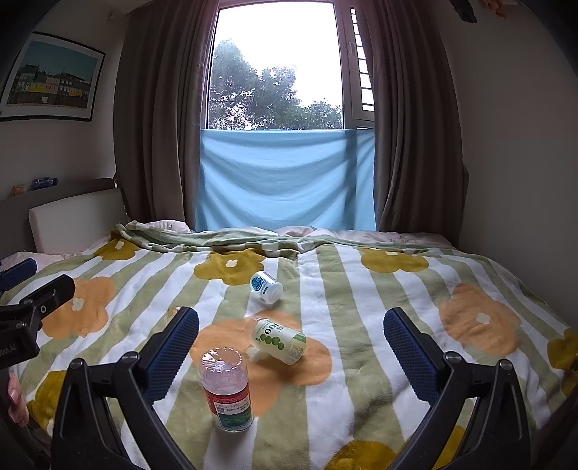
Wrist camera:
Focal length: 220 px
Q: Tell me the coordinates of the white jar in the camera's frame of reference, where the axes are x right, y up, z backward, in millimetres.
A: [-53, -100, -554]
